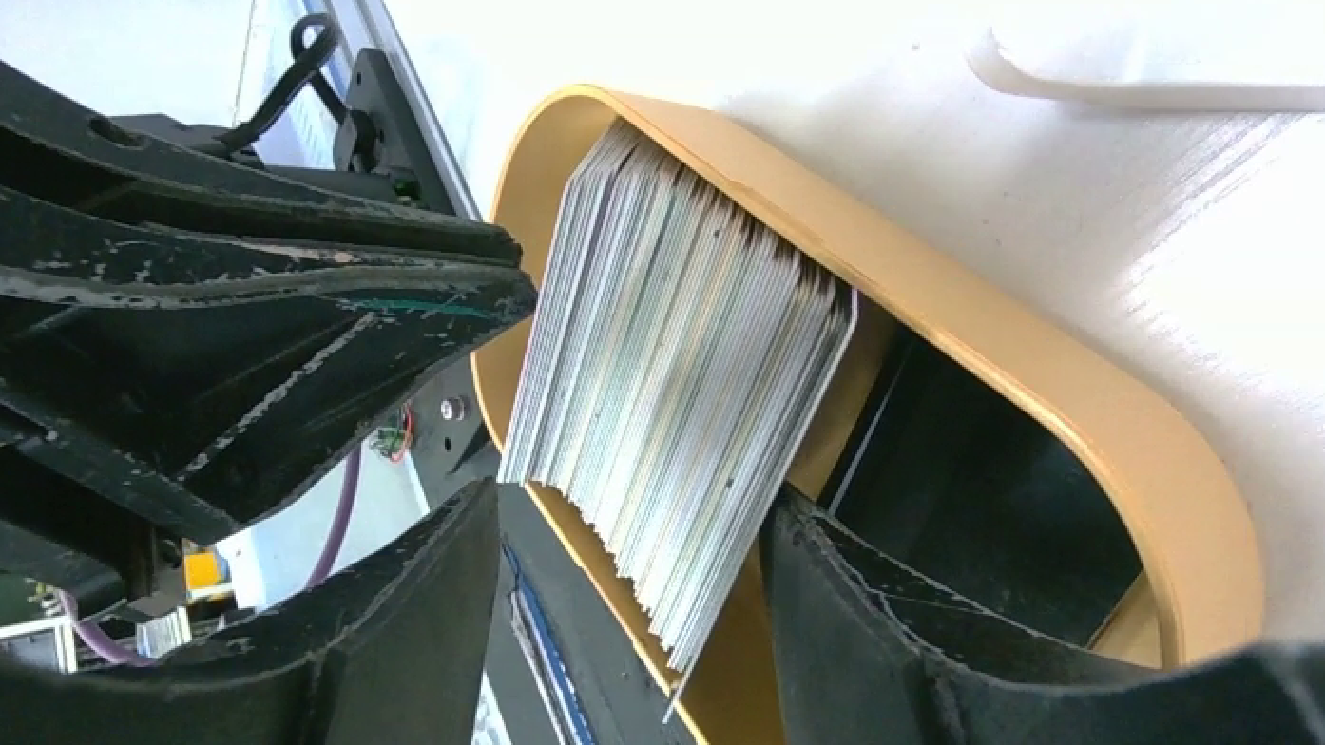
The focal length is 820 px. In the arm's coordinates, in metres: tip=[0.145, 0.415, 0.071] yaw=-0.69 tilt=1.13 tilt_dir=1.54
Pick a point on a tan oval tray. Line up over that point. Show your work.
Tan oval tray: at (1156, 466)
Spot straight below the gripper: (688, 484)
Offset right in the image ≈ 0.076 m
Offset up in the image ≈ 0.013 m
Image right, in the arm's axes = (cos(yaw), sin(yaw)) = (cos(-0.69), sin(-0.69)) = (0.771, -0.637)
Image up, in the arm's axes = (-sin(yaw), cos(yaw)) = (0.637, 0.771)
Move = offset right · image right + offset up · image up = 0.076 · (0.771, -0.637) + 0.013 · (0.637, 0.771) = (0.067, -0.038) m
Target = tip + move = (0.145, 0.415) + (0.067, -0.038) = (0.212, 0.377) m
Length of the move = √(0.067² + (-0.038)²) = 0.077 m
Lined up already (within 0.02 m)? 0.077 ≥ 0.02, so no
